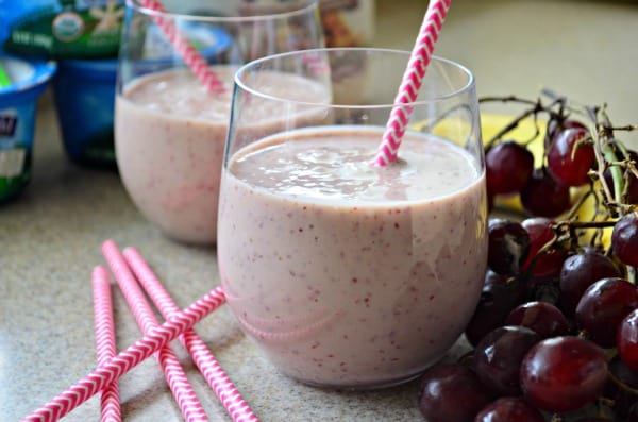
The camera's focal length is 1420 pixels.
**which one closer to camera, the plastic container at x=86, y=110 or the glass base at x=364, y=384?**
glass base

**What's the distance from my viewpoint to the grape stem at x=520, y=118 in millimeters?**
522

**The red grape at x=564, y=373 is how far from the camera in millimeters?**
409

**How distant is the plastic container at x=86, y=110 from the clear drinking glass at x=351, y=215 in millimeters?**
268

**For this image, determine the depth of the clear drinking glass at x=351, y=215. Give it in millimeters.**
435

